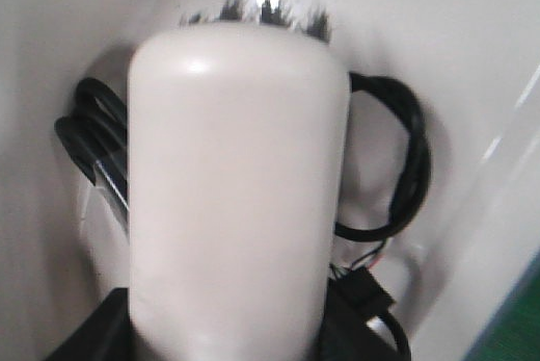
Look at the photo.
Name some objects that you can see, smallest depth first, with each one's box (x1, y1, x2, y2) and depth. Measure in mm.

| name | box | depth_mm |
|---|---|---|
| black cable | [335, 73, 431, 242] | 155 |
| black cable | [377, 311, 411, 361] | 155 |
| black cable | [55, 78, 128, 224] | 174 |

